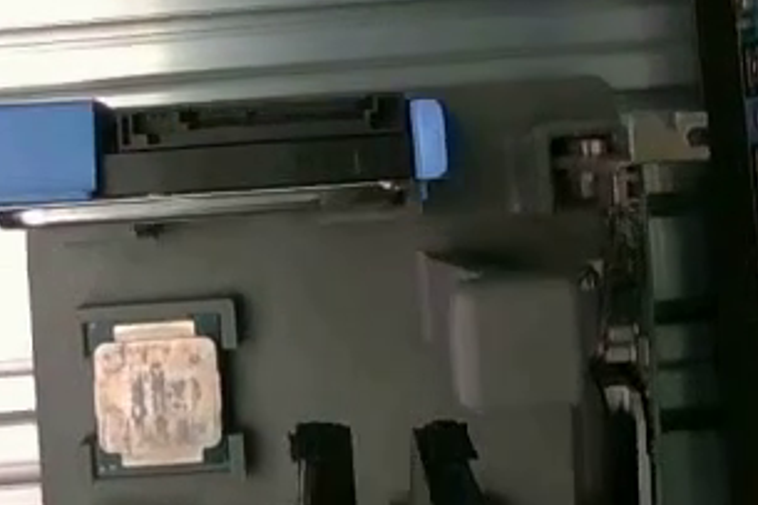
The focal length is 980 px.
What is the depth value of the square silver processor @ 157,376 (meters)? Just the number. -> 0.336
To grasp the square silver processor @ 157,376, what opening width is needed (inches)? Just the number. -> 1.7
